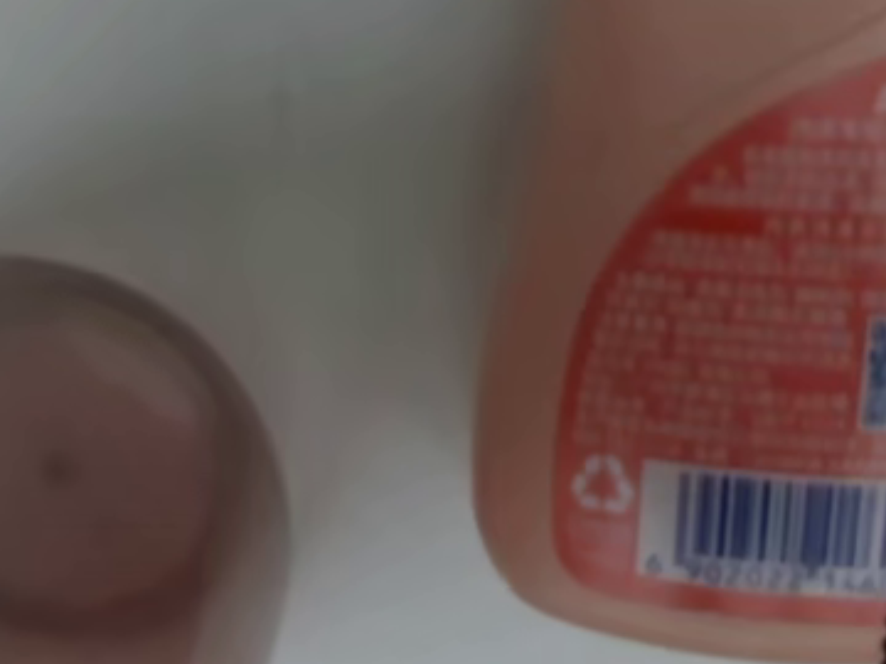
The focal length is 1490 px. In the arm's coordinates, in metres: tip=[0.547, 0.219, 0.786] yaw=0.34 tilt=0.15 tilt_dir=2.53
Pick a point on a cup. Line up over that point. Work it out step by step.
Cup: pixel (23, 478)
Going straight down, the gripper lands at: (421, 377)
Gap right in the image ≈ -0.049 m
Gap up in the image ≈ -0.016 m
Image right, in the arm's axes = (cos(yaw), sin(yaw)) = (cos(0.34), sin(0.34)) = (0.943, 0.333)
Image up, in the arm's axes = (-sin(yaw), cos(yaw)) = (-0.333, 0.943)
Move = gap right * image right + gap up * image up = -0.049 * (0.943, 0.333) + (-0.016) * (-0.333, 0.943) = (-0.041, -0.031) m
Target = tip + move = (0.547, 0.219) + (-0.041, -0.031) = (0.506, 0.188) m
Length of the move = sqrt((-0.041)^2 + (-0.031)^2) = 0.051 m
Lined up before the move (within 0.02 m)? 0.051 >= 0.02, so no
